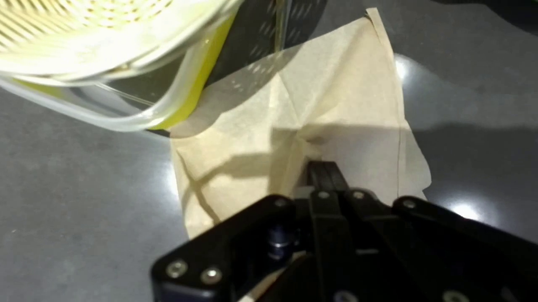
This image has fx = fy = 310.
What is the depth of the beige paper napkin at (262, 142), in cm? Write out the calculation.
True size ≈ 16.1 cm
Endpoints: (175, 169), (402, 100)
Size in the image = √((402 - 175)² + (169 - 100)²) = 237 px
Depth = focal length × true size / size in the image = 310 × 16.1 / 237 = 21.1 cm
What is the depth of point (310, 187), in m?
0.149
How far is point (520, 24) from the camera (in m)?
0.223
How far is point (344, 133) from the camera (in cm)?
20.1
